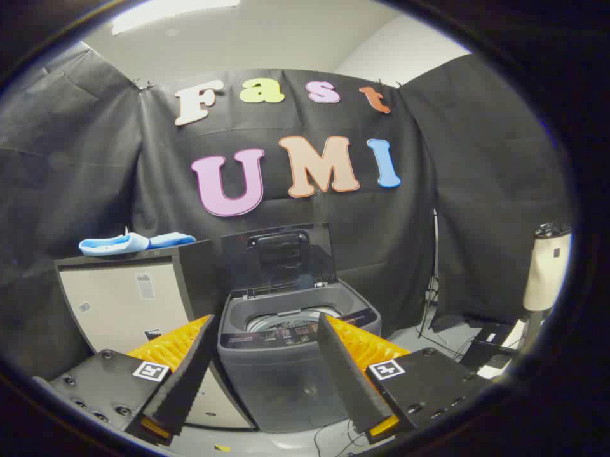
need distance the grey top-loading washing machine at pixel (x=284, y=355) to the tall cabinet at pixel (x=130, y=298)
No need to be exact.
33 cm.
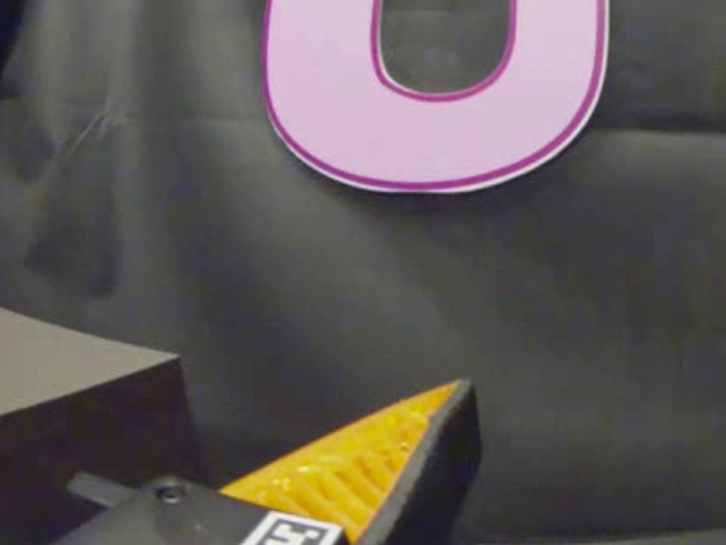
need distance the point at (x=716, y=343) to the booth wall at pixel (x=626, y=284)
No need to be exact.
8 cm.
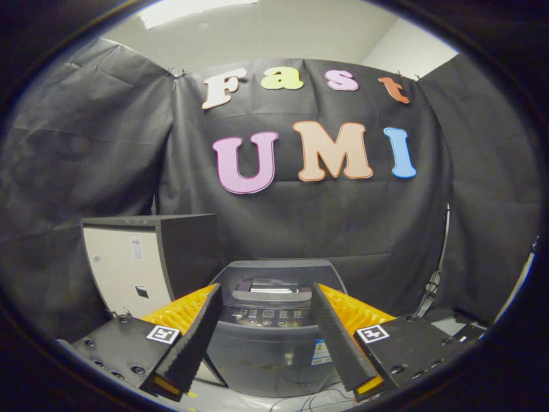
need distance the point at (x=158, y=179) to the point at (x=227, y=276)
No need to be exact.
65 cm.
